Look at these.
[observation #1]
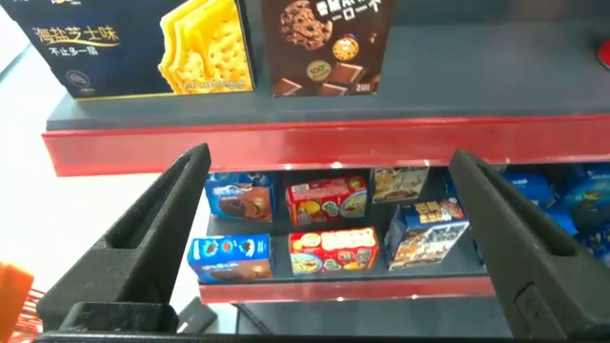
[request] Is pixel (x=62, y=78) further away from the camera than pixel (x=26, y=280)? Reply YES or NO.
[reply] NO
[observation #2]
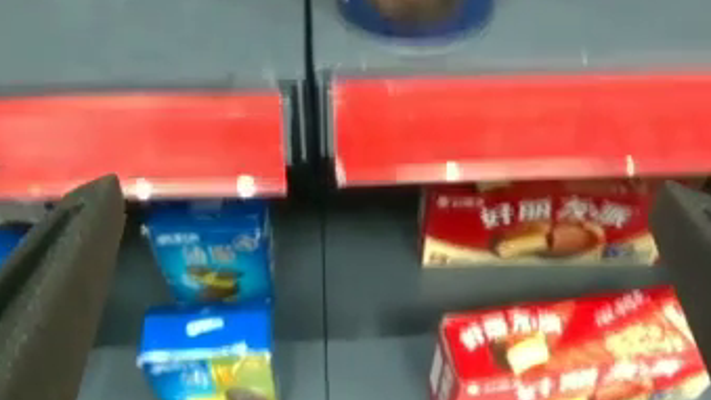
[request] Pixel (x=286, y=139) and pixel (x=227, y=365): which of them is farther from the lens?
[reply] pixel (x=227, y=365)
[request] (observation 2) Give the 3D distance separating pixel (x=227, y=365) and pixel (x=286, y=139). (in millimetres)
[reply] 290 millimeters
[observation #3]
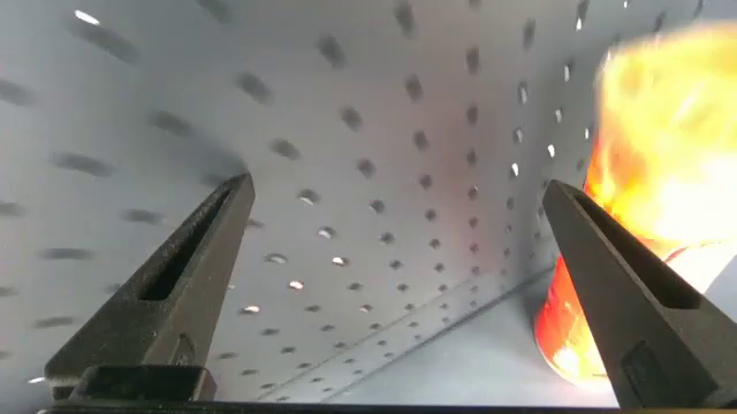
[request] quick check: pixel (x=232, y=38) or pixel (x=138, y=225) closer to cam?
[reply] pixel (x=232, y=38)
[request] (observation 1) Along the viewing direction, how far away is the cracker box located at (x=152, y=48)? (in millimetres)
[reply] 240 millimeters
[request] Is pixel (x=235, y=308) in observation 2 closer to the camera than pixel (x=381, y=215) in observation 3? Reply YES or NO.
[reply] NO
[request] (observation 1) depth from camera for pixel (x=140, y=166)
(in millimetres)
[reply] 275 millimeters
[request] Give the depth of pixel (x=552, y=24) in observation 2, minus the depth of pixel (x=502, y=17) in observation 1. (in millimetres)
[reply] -69 millimeters
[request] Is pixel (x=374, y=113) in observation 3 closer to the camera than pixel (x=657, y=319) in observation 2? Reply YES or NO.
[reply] YES
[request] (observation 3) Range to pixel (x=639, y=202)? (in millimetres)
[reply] 123 millimeters
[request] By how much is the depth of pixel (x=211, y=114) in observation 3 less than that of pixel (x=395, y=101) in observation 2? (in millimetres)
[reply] 156 millimeters
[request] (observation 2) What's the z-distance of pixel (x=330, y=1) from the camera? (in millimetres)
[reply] 290 millimeters
